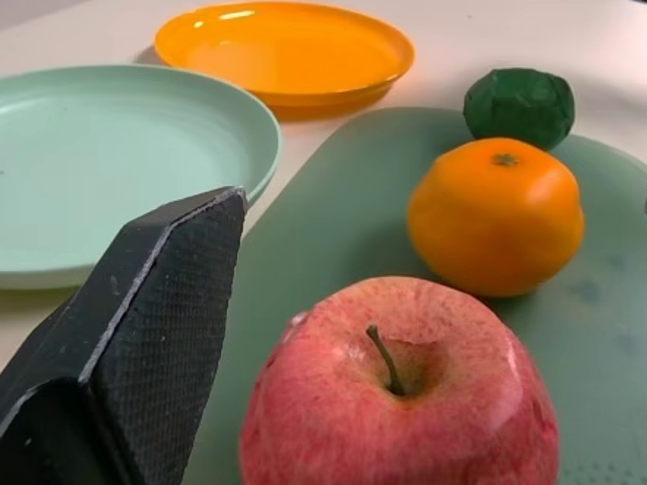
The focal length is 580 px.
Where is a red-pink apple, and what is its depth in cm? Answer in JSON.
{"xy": [331, 438], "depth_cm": 11.7}
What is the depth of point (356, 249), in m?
0.265
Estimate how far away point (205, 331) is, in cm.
8.2
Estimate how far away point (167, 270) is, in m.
0.071
